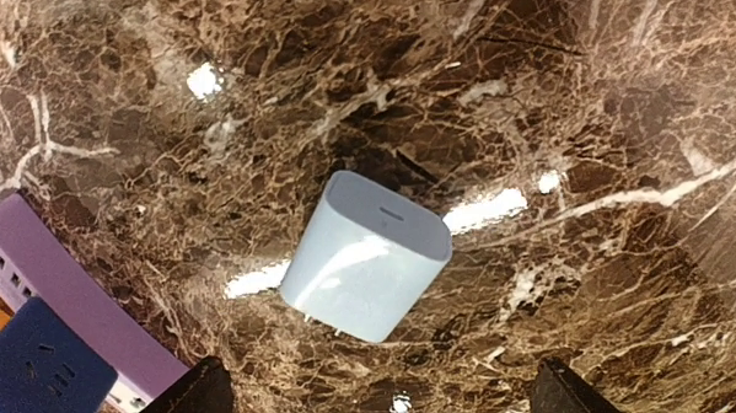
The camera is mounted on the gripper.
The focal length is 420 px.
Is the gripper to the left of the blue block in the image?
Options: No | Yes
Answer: No
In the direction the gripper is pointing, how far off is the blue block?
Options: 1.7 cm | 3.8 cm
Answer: 1.7 cm
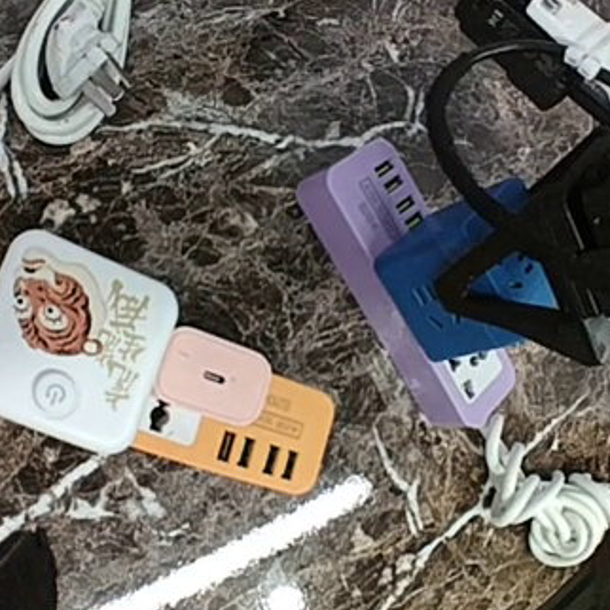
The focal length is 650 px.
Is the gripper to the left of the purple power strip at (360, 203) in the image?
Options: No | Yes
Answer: Yes
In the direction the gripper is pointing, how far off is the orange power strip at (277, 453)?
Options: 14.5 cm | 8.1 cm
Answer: 14.5 cm
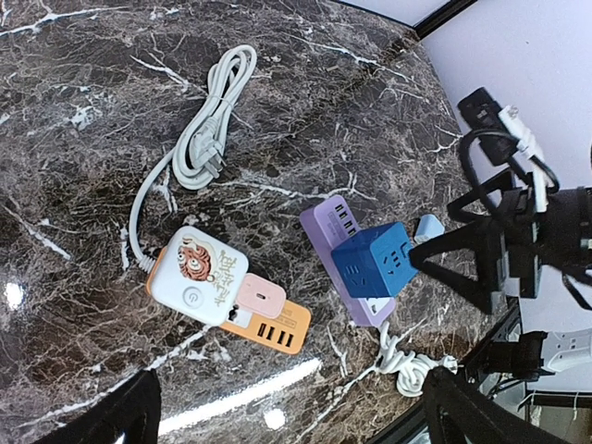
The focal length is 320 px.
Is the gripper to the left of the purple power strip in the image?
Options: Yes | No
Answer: Yes
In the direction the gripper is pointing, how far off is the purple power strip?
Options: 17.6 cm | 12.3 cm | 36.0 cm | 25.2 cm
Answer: 25.2 cm
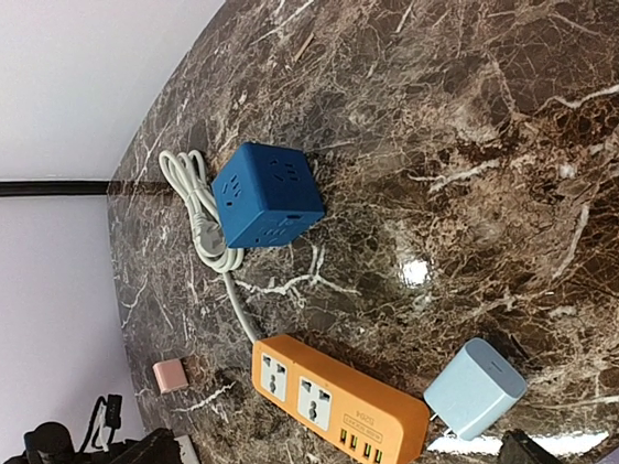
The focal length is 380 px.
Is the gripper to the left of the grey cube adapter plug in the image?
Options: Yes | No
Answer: Yes
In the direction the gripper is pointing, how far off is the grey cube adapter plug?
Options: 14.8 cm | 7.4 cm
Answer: 7.4 cm
